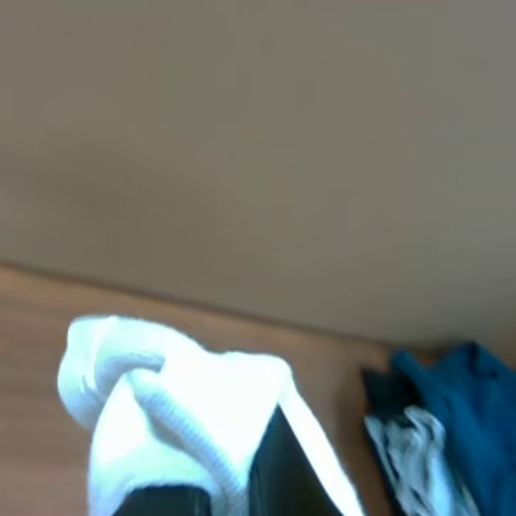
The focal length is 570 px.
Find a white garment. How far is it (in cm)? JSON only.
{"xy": [431, 492], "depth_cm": 45.7}
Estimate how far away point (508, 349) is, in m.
0.683
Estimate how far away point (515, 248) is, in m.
0.479
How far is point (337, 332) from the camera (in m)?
0.584
